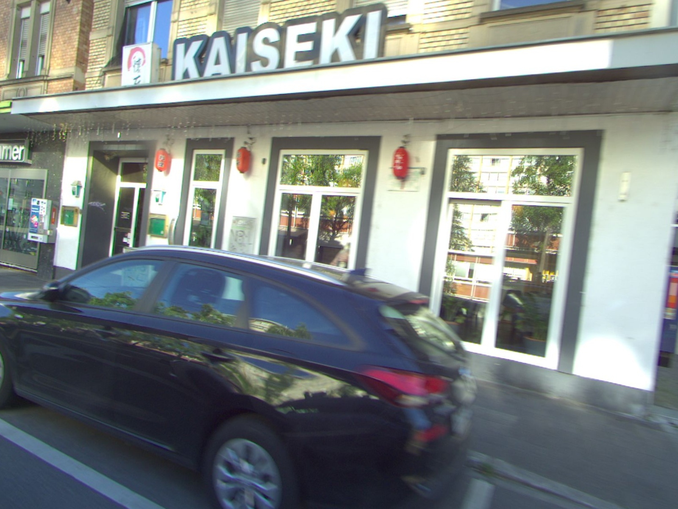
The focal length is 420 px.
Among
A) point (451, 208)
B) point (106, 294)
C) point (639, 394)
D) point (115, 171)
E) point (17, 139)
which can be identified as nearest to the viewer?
point (106, 294)

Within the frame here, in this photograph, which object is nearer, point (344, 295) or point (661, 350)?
point (344, 295)

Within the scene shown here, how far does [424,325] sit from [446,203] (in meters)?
3.93

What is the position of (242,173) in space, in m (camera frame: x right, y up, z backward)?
(-1.78, 1.43, -7.74)

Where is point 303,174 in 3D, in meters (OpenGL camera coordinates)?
(-1.07, 2.29, -12.50)

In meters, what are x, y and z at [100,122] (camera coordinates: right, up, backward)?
(-5.21, 2.76, -9.22)

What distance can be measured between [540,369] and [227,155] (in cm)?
641

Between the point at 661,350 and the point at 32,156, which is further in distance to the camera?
the point at 32,156

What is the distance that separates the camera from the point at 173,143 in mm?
8904

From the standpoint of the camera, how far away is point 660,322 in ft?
16.3

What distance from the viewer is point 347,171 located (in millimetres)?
11441

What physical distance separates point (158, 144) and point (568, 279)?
820cm

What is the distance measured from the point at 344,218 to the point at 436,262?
964 cm

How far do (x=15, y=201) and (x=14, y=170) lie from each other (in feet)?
7.63

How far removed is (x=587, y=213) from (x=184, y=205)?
23.4 feet

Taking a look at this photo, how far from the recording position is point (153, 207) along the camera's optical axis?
909 centimetres

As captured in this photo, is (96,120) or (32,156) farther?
(32,156)

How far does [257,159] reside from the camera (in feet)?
25.8

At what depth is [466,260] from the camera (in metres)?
11.0

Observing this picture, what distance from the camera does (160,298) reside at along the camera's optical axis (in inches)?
110

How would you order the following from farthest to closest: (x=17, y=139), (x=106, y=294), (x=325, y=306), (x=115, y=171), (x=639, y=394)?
(x=17, y=139), (x=115, y=171), (x=639, y=394), (x=106, y=294), (x=325, y=306)

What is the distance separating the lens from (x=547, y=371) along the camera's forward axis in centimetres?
545

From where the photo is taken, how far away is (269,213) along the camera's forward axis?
759 cm
